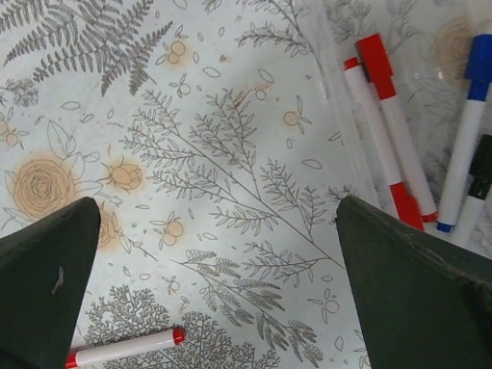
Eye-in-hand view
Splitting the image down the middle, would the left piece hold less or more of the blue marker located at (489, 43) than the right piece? less
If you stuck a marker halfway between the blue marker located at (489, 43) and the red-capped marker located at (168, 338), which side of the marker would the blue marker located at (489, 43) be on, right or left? right
